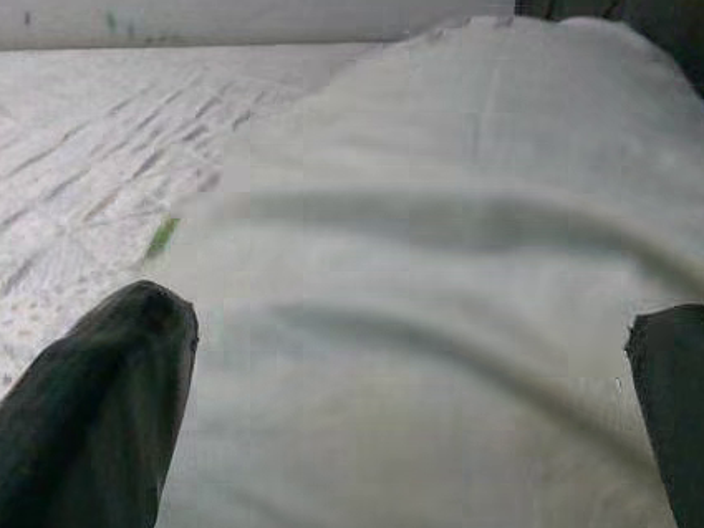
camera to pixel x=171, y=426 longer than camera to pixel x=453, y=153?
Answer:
no
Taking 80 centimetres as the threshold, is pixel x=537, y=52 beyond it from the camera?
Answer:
no
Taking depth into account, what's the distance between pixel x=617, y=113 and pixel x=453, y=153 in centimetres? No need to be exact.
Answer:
8
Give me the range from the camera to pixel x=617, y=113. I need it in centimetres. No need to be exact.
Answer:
28
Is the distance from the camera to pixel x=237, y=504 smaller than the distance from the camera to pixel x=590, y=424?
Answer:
no
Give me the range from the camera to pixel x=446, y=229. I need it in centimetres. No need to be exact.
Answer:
20
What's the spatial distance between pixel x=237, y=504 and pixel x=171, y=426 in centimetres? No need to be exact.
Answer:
11
